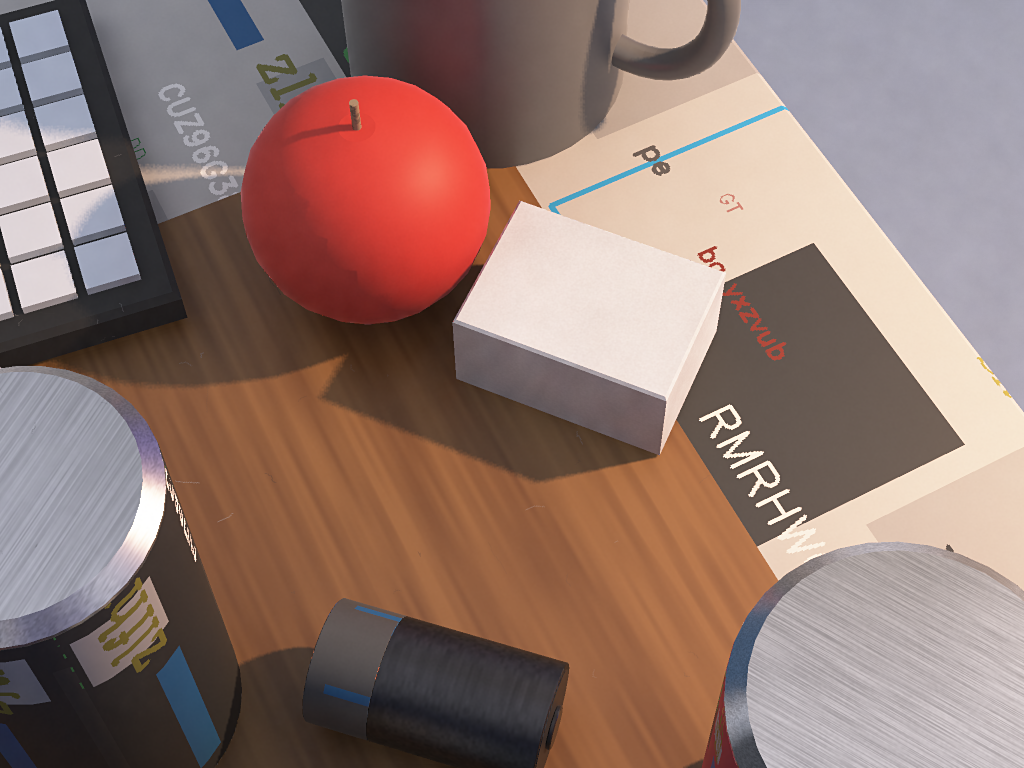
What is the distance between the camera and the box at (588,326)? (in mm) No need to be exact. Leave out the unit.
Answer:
490
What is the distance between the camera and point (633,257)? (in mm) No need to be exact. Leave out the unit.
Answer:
502
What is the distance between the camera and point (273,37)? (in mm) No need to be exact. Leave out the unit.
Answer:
589
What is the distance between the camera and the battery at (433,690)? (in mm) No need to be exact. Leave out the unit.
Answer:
435
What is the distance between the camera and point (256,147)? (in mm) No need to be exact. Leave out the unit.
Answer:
498
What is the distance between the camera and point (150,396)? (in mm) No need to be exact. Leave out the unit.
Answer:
517
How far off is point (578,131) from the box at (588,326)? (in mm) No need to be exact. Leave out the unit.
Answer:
95
